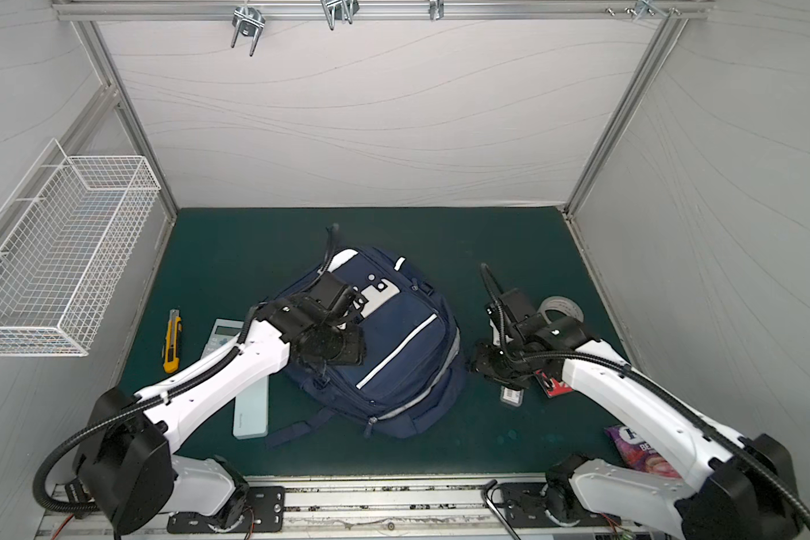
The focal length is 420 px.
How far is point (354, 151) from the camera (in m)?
1.126
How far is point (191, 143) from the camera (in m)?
1.096
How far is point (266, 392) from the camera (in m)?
0.880
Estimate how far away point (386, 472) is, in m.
0.797
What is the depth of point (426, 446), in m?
0.826
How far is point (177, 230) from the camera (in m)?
1.208
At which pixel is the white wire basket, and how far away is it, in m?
(84, 217), 0.780 m
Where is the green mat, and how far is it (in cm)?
(197, 242), 120.2 cm
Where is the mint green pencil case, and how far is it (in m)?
(251, 415), 0.839 m
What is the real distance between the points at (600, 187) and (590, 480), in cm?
82.6
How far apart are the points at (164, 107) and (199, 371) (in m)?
0.772
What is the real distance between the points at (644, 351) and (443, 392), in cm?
53.4
